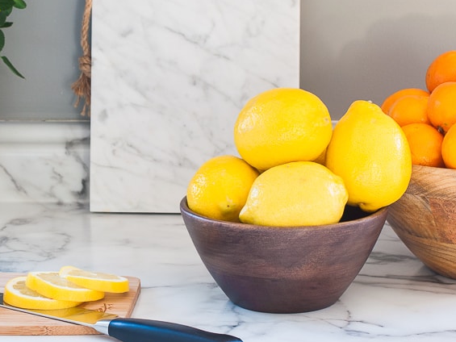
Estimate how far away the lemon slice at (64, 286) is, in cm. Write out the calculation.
Opposite edges: (28, 273), (93, 301)
Real size ≈ 5.9 cm
Apparent size = √((93 − 28)² + (301 − 273)²) = 71 px
Focal length ≈ 1600 px
Depth = focal length × real size / apparent size = 1600 × 5.9 / 71 = 133.0 cm
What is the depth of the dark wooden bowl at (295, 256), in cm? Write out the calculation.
Opposite edges: (180, 213), (385, 223)
Real size ≈ 16.7 cm
Apparent size = √((385 − 180)² + (223 − 213)²) = 205 px
Depth = focal length × real size / apparent size = 1600 × 16.7 / 205 = 130.3 cm
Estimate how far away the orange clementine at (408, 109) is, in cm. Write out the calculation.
Opposite edges: (387, 113), (427, 113)
Real size ≈ 3.5 cm
Apparent size = 427 − 387 = 40 px
Depth = focal length × real size / apparent size = 1600 × 3.5 / 40 = 140.0 cm
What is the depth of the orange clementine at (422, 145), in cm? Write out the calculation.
Opposite edges: (422, 123), (422, 165)
Real size ≈ 3.7 cm
Apparent size = 165 − 123 = 42 px
Depth = focal length × real size / apparent size = 1600 × 3.7 / 42 = 141.0 cm
